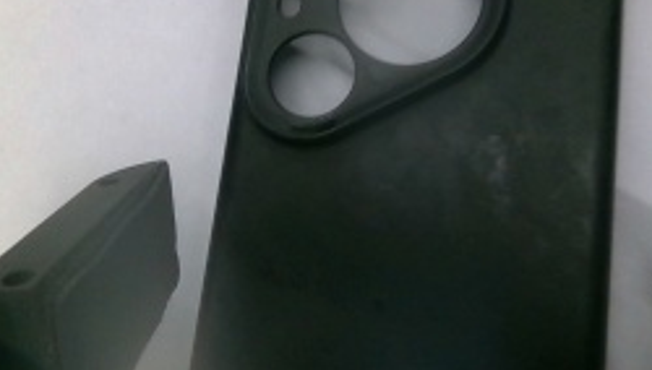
**Question:** how far away is the case @ (426, 162) from the camera in this shot
**Answer:** 4.4 inches or so.

**Question:** How far does the point at (554, 87) sit from the case @ (426, 162)?
**Answer:** Around 1.1 inches.

**Question:** Ranking the point at (588, 313) and the point at (95, 342) by distance from the camera, which comes out farther?
**Answer:** I'd go with the point at (588, 313).

